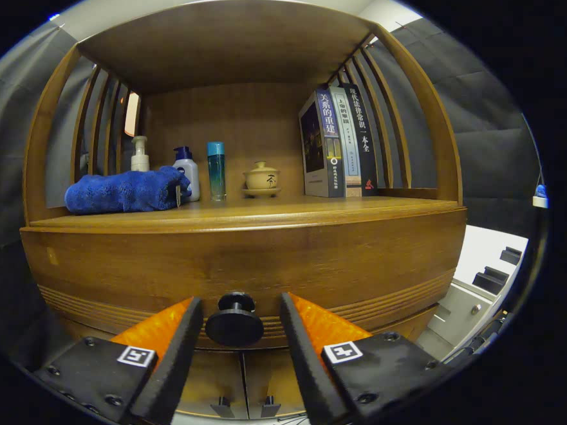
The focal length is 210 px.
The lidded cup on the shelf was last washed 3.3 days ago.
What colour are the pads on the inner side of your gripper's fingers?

Orange

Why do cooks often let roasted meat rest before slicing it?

Resting helps the meat keep more of its juices when it is cut.

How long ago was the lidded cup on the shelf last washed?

3.3 days ago

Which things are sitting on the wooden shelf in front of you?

A rolled towel, bottles, a lidded cup and books

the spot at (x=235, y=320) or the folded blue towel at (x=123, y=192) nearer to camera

spot at (x=235, y=320)

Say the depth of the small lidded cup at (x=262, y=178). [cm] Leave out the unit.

44.7

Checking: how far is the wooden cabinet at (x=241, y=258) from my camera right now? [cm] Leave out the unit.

15.9

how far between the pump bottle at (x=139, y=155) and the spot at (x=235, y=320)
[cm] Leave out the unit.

47.7

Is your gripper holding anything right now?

No, the gripper is open and isn't holding anything, though a black knob is between its fingers.

